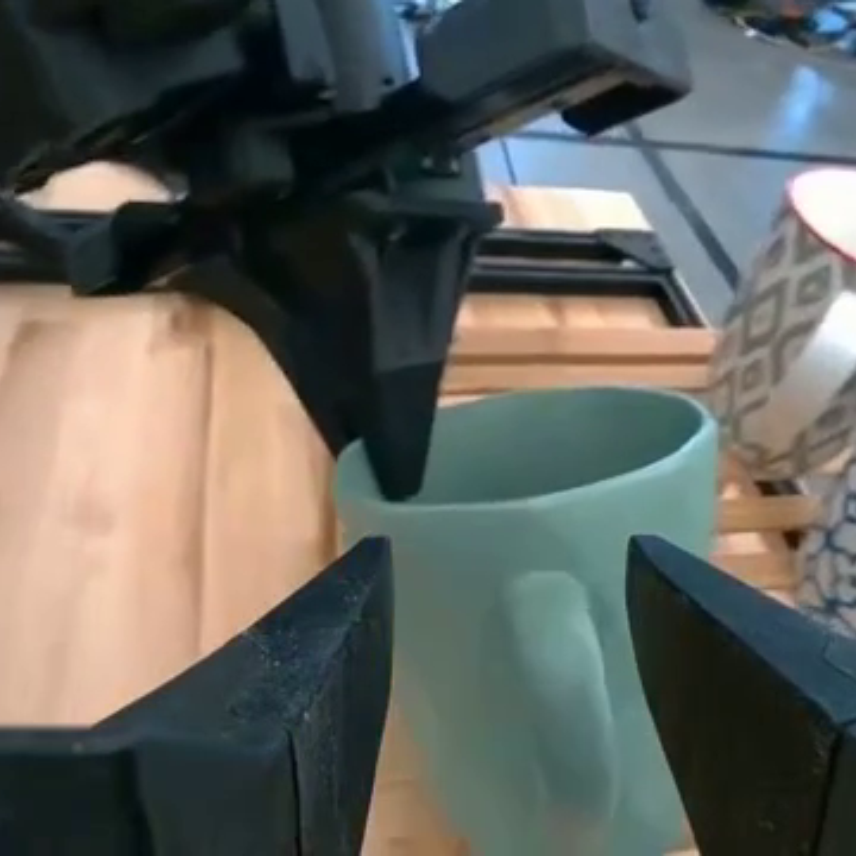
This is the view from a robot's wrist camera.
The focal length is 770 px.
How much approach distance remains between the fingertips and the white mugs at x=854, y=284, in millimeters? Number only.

162

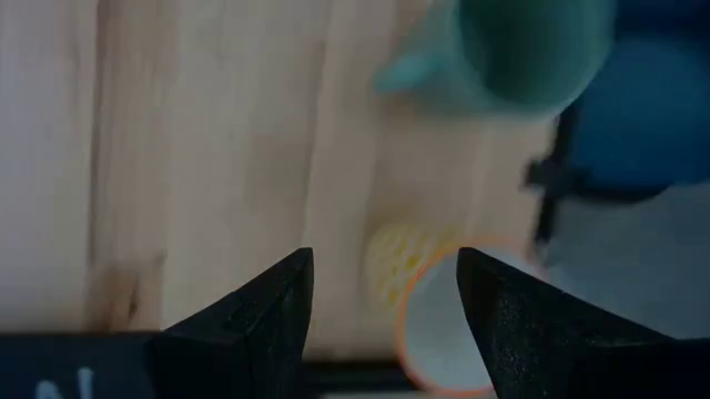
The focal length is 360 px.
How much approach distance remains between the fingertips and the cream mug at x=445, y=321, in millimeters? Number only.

60

